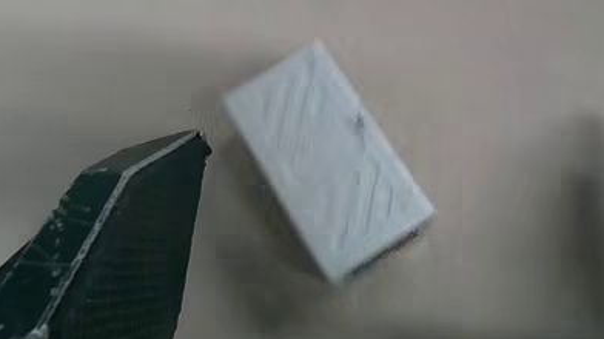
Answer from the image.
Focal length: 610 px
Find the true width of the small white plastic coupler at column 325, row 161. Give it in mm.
19 mm
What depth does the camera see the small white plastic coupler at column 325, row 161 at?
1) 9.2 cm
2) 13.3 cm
1) 9.2 cm
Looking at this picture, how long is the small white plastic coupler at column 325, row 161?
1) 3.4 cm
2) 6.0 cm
1) 3.4 cm
